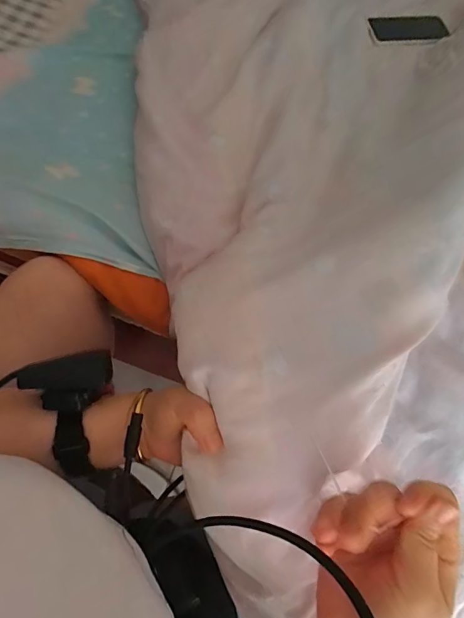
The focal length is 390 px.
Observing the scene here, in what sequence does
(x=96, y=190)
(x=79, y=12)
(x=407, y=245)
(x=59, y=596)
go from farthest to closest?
1. (x=79, y=12)
2. (x=96, y=190)
3. (x=407, y=245)
4. (x=59, y=596)

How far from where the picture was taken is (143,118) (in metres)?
0.614

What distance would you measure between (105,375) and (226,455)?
125 mm

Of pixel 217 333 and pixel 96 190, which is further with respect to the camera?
pixel 96 190

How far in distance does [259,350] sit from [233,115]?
46.9 centimetres

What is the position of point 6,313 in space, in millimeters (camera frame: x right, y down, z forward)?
(-258, 5, 448)

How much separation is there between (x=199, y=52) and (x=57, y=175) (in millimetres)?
330

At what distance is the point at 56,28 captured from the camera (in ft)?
2.460

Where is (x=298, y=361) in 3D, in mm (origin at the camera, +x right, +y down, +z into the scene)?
(48, 38, 278)

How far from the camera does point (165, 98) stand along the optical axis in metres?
0.617

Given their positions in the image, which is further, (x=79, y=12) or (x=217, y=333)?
(x=79, y=12)

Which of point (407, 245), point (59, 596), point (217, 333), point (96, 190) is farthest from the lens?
point (96, 190)

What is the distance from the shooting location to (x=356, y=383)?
0.899 ft

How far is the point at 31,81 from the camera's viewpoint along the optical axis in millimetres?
638

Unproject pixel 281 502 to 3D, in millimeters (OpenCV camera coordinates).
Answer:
(32, 127, 256)

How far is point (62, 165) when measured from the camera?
1.842 ft

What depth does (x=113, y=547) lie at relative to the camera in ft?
0.821

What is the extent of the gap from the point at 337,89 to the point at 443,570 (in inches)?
27.55

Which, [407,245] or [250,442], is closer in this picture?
[250,442]

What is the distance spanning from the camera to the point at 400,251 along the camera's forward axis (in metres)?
0.352

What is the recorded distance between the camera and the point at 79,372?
32.1 cm

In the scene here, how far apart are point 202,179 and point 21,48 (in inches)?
18.47

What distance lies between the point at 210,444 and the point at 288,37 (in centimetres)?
72.5
